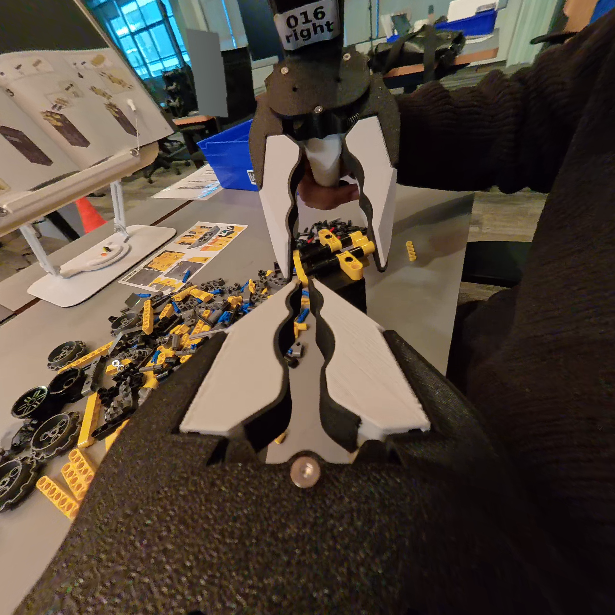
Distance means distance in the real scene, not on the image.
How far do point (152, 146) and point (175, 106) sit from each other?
2286 millimetres

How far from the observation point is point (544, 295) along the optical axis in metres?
0.17

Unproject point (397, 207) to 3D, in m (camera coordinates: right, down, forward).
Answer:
(0.146, -0.162, 0.417)

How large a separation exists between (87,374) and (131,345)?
0.05m

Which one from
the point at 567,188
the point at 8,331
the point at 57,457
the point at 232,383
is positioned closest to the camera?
the point at 232,383

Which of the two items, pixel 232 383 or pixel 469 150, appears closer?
pixel 232 383

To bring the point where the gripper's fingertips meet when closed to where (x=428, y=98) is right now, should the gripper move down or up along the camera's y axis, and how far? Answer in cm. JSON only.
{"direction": "up", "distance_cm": 20.0}

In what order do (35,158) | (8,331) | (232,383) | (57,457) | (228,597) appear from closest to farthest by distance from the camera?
(228,597), (232,383), (57,457), (35,158), (8,331)

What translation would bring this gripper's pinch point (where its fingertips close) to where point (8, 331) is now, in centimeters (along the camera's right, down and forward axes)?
(-42.5, 4.9, 21.4)

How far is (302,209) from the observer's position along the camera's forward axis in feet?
1.55

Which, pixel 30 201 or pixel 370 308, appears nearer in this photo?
pixel 370 308

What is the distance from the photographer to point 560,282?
0.16 metres

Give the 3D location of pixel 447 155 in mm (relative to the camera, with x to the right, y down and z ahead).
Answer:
(157, -170, 289)

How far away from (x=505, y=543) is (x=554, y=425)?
11.9cm

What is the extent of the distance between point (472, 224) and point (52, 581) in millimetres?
1903

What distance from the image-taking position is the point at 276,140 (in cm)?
18.0

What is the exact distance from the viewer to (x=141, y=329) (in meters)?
0.30

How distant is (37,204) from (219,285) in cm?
22.8

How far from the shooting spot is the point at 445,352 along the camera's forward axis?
0.730 feet

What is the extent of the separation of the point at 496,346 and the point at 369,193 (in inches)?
6.13

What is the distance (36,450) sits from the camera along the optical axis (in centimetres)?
21.3

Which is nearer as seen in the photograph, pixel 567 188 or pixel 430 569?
pixel 430 569

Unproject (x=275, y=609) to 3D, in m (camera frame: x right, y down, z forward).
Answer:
(-0.005, 0.043, 0.037)

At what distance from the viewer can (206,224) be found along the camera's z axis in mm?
506

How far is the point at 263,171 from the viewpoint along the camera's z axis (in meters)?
0.18

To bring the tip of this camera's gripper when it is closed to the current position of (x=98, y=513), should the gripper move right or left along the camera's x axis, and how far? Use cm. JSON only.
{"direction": "left", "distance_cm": 4.0}

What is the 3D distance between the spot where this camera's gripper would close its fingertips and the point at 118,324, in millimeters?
288
